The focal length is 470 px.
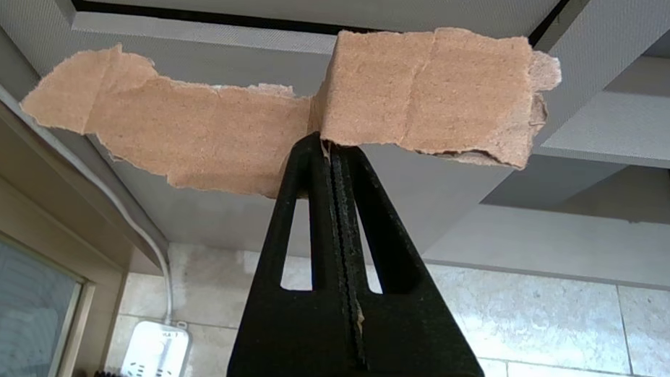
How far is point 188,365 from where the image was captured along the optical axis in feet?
2.369

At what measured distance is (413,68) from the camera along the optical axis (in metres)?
0.105

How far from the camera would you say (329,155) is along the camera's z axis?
110 mm

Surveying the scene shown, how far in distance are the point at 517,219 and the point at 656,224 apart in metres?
0.235

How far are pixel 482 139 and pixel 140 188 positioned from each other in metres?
0.489

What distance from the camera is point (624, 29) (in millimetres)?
258

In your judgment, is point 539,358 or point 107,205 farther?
point 539,358

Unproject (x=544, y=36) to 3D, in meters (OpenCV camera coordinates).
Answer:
(0.119, -0.087, 0.280)

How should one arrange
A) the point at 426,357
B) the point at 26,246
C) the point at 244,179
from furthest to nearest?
the point at 26,246 → the point at 244,179 → the point at 426,357

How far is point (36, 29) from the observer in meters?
0.265

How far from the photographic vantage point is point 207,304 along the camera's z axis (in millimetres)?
757

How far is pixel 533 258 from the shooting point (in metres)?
0.820

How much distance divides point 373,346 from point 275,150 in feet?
0.217

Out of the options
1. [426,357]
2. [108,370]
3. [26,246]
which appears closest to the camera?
[426,357]

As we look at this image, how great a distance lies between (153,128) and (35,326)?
54.5cm

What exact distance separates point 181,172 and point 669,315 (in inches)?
36.80

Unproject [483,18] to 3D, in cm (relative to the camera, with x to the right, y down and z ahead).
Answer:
(8.2, -9.5, 27.0)

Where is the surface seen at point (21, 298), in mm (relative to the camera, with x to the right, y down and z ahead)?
(-349, 123, 494)

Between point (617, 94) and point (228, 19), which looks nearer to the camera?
point (228, 19)

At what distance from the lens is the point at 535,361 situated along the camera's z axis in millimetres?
788

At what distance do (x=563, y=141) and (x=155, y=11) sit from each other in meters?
0.421

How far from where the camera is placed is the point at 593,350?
79.9 centimetres

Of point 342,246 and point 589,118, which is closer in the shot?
point 342,246
